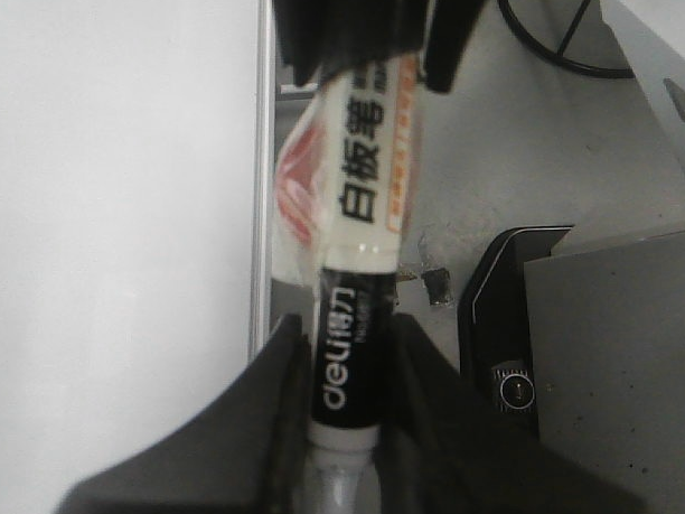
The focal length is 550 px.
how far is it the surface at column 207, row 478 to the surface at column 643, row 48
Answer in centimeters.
34.7 cm
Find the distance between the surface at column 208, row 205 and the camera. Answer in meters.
0.364 m
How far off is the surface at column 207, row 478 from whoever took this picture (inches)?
2.4 in
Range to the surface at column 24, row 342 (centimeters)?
26.9 cm
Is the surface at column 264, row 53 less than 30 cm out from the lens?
No
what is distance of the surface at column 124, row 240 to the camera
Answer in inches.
12.4 in
